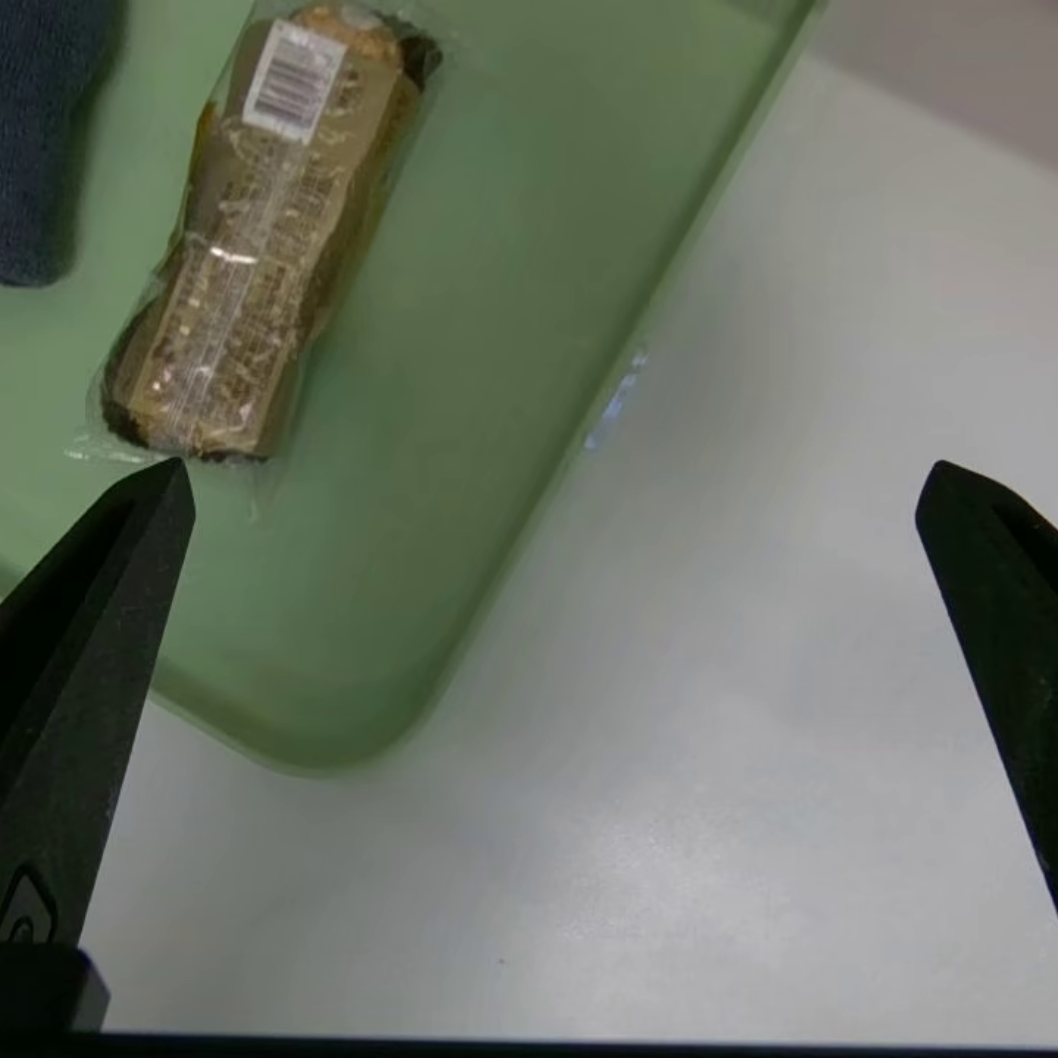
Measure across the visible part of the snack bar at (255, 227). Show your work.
True size ≈ 4.3 cm
Edge pixels: (184, 200), (356, 266)
Apparent size = √((356 - 184)² + (266 - 200)²) = 184 px
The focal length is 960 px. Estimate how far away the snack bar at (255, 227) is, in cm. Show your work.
Depth = focal length · true size / apparent size = 960 · 4.3 / 184 = 22.4 cm
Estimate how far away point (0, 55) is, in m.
0.217
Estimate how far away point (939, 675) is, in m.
0.240
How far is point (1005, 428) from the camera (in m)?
0.240
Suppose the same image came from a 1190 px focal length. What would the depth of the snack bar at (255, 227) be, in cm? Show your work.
Depth = focal length · true size / apparent size = 1190 · 4.3 / 184 = 27.8 cm
